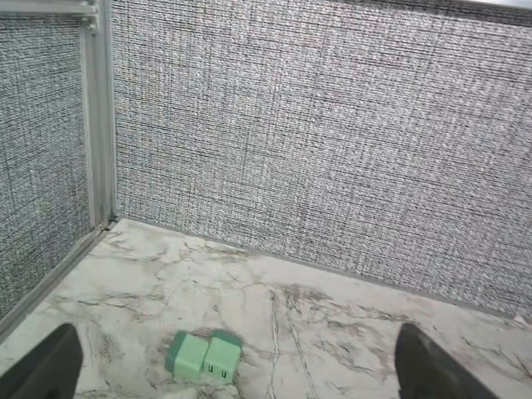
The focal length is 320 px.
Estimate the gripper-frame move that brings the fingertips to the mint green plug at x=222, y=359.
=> 1.1 cm to the left; 30.3 cm down; 18.7 cm forward.
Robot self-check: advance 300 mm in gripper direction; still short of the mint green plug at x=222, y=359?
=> No.
